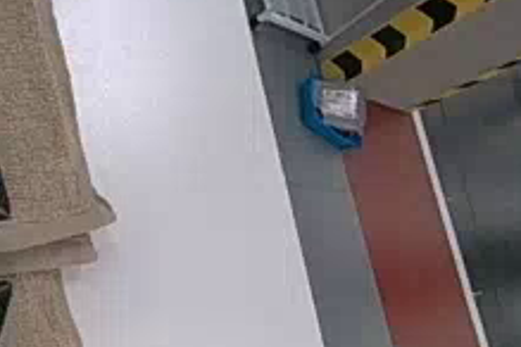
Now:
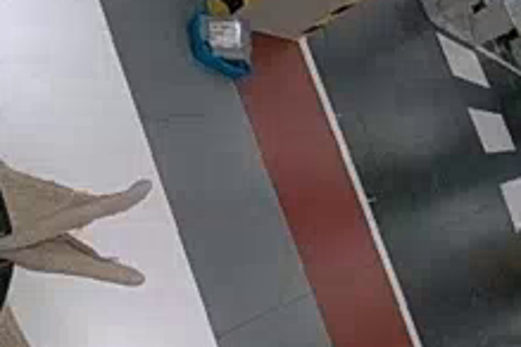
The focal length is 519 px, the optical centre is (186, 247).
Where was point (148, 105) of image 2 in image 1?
hidden
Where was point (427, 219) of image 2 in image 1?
out of view
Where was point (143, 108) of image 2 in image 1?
hidden
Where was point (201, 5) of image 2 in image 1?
[314, 69]
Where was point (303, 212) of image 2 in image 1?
[402, 302]
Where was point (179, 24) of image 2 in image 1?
[290, 88]
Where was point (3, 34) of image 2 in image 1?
[139, 156]
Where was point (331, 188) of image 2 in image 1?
[435, 277]
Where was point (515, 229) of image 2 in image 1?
out of view
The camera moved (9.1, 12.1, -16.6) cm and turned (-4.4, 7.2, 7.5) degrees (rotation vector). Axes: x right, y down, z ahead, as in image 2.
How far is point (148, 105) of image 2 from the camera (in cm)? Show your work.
In image 1: hidden, so can't triangulate
Estimated depth ~ 185.9 cm
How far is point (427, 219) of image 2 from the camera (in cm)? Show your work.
In image 1: out of view, so can't triangulate
Estimated depth ~ 367.1 cm
